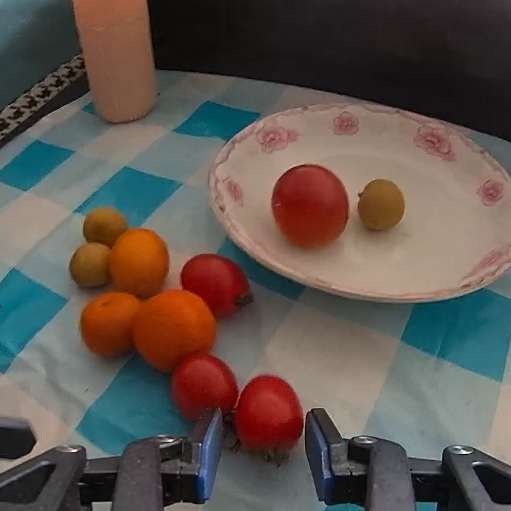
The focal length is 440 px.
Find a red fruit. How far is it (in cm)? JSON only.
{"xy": [310, 199], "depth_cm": 21.5}
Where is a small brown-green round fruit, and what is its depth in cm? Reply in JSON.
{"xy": [382, 199], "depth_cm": 23.1}
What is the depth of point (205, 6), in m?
0.337
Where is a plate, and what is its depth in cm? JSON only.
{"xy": [458, 237], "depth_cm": 23.6}
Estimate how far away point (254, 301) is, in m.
0.227
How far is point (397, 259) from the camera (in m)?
0.232
